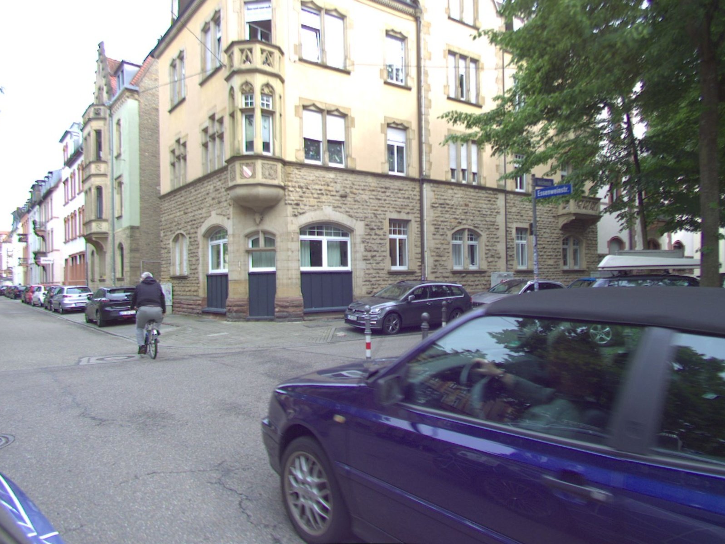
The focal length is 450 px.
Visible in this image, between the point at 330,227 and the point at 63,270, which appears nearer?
the point at 330,227

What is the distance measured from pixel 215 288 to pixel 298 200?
4.76 meters

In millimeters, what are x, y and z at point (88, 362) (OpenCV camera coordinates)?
(-5319, 1715, 8896)

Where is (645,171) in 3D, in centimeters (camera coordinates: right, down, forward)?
(645, -222, 1015)

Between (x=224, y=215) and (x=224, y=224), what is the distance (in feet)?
0.97

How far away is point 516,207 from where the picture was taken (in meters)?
21.8

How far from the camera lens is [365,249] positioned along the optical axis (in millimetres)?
17108

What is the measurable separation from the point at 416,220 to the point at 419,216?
22 cm

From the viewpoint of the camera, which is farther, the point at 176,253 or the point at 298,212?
the point at 176,253

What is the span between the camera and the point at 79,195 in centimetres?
3745

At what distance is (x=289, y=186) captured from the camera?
51.1ft

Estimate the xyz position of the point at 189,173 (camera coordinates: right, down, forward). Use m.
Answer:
(-7.13, -3.95, 18.83)

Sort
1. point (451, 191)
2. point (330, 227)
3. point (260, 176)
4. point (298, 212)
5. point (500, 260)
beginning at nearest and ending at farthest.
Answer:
point (260, 176)
point (298, 212)
point (330, 227)
point (451, 191)
point (500, 260)

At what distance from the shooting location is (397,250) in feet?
59.6

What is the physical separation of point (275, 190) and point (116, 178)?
18.1 m

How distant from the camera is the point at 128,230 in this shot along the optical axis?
26.0m

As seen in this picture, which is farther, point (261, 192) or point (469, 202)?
point (469, 202)

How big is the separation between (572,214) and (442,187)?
321 inches

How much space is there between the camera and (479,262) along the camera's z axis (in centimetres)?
2040

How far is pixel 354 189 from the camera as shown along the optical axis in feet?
55.6

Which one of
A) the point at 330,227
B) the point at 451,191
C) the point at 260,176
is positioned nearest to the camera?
the point at 260,176

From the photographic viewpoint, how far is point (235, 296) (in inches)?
621

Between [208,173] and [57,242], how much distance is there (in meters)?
41.3
